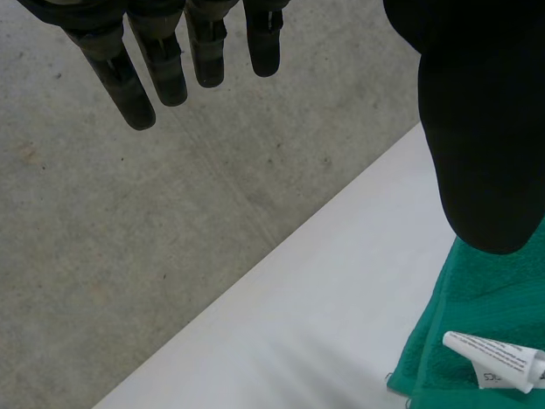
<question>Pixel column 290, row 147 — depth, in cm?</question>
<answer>roughly 74.8 centimetres</answer>
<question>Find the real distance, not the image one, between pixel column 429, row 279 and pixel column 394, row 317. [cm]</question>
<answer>roughly 5.5 centimetres</answer>
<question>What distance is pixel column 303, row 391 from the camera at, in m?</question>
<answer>roughly 0.313 metres</answer>
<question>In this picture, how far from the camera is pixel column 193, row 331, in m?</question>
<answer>roughly 0.603 metres</answer>
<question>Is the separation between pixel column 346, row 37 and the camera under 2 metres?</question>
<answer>yes</answer>
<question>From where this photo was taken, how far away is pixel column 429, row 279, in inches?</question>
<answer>roughly 13.4 inches</answer>
